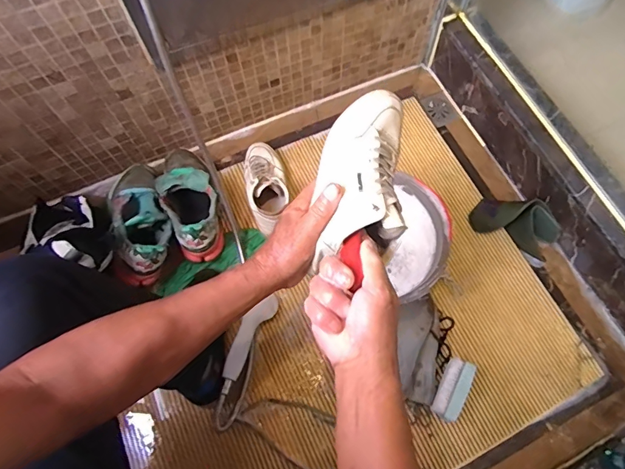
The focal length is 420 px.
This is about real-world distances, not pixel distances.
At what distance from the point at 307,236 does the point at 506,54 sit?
33.50 inches

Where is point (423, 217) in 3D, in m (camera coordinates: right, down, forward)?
(0.226, -0.034, 0.843)

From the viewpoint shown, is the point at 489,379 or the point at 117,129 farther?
the point at 117,129

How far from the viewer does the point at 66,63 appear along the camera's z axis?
2.628 ft

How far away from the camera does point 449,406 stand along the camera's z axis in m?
0.780

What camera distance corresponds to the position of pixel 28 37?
0.739 metres

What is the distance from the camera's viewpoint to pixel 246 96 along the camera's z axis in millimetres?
1044

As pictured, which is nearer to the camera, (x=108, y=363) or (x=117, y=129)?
(x=108, y=363)

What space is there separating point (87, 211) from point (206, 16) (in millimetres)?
473

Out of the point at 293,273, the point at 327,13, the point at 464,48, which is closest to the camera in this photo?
the point at 293,273

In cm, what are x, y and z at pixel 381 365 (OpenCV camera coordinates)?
(6.6, 12.4, 39.5)

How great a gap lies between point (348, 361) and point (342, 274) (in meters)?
0.084

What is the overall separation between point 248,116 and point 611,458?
3.561ft

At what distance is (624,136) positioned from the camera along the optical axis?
111.6 cm

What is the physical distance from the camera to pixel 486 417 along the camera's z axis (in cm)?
83.1

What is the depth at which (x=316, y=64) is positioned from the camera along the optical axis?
40.79 inches

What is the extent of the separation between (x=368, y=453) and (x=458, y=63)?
0.995 m

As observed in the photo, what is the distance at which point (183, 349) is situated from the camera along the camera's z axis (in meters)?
0.451

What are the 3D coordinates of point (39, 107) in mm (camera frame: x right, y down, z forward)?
(-524, -244, 861)

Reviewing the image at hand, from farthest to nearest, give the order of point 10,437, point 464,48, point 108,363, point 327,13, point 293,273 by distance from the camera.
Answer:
point 464,48 → point 327,13 → point 293,273 → point 108,363 → point 10,437

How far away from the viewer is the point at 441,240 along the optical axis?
2.571 feet

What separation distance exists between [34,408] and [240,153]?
0.813 meters

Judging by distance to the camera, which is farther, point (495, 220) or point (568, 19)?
point (568, 19)
